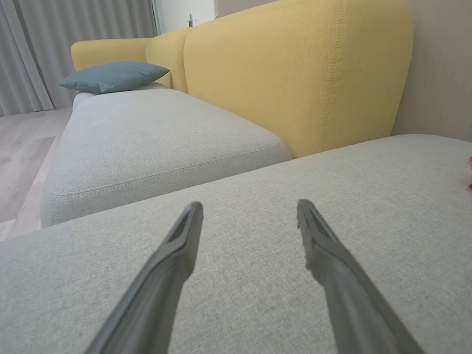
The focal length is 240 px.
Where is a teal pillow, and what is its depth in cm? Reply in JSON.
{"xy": [118, 76], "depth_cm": 132.0}
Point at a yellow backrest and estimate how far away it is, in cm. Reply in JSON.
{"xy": [297, 63], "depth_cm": 57.9}
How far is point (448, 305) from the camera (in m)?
0.16
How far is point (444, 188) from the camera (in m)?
0.30
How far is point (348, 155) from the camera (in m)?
0.42
